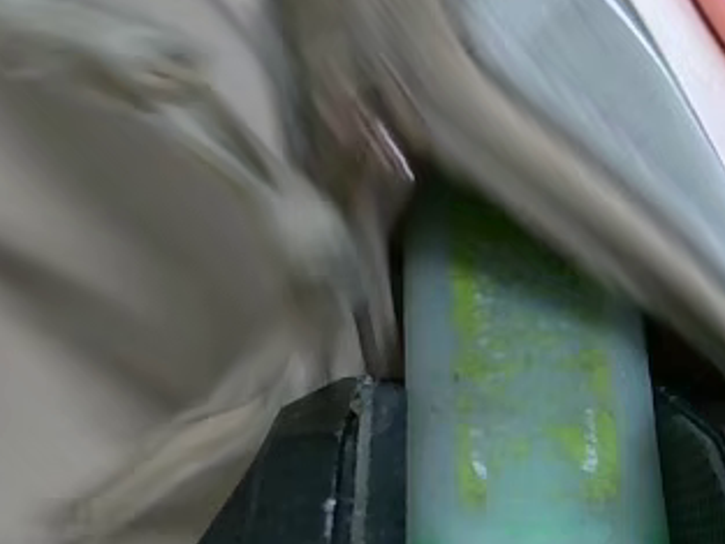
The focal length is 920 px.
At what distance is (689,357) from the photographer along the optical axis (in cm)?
8.4

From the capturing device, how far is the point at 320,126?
0.093m

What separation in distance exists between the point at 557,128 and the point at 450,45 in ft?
0.039

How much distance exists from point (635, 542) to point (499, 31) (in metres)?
0.047

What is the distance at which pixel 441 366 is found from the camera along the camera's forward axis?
0.084 m

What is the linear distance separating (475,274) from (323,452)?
0.075 feet

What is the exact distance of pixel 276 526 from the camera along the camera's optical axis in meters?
0.069

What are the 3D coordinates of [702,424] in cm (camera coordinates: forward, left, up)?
(7.6, -2.9, -1.3)

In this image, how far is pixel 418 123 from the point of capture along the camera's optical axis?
0.083 metres

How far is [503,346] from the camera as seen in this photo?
0.275 ft

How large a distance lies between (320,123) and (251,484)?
0.037 meters

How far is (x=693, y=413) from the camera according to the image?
7.8cm

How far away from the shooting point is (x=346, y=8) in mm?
86

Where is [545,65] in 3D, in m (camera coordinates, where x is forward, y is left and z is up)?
(0.083, -0.017, 0.019)

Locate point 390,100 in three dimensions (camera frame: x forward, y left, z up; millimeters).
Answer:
(85, -3, 16)

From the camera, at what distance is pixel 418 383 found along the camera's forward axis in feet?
0.276
